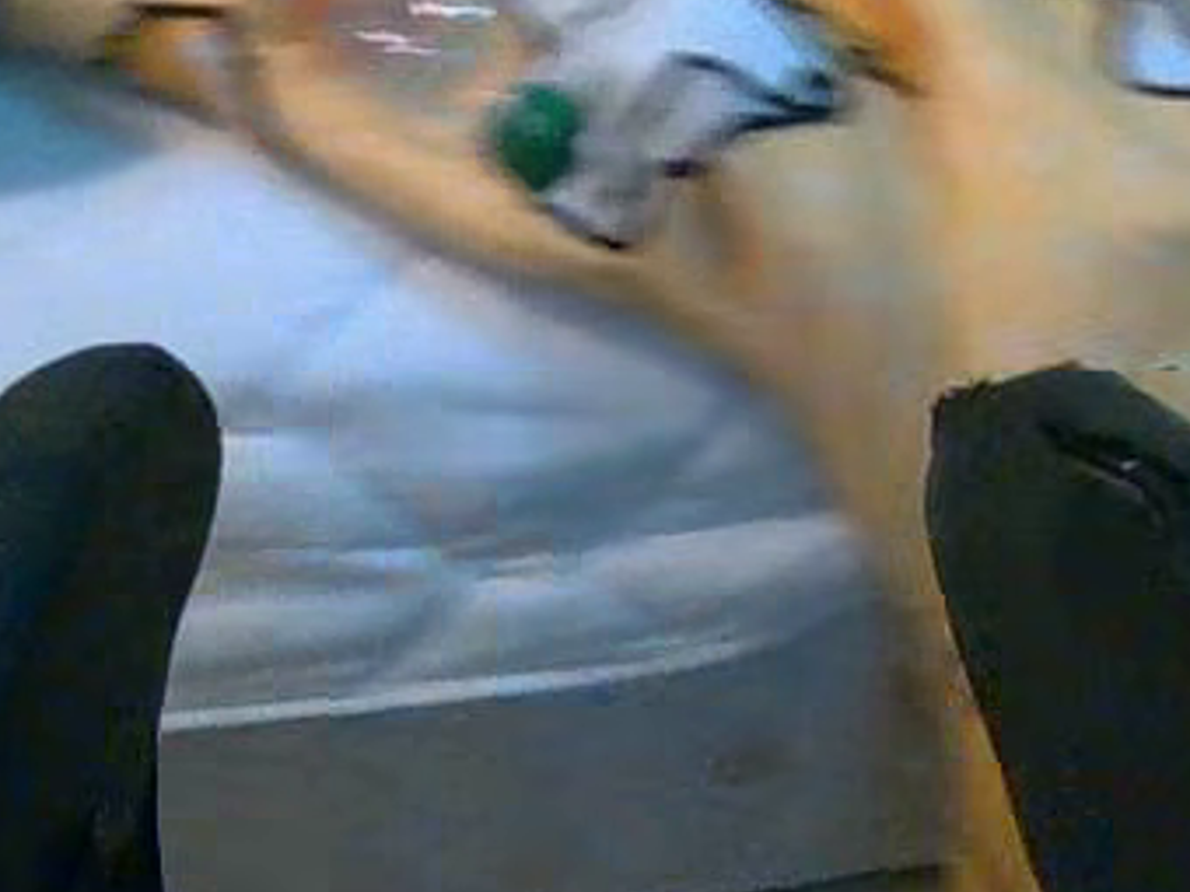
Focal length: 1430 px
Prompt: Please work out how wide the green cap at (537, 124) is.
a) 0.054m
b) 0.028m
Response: b)

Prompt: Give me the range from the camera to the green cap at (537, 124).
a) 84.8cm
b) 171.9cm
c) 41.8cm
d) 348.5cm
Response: c)

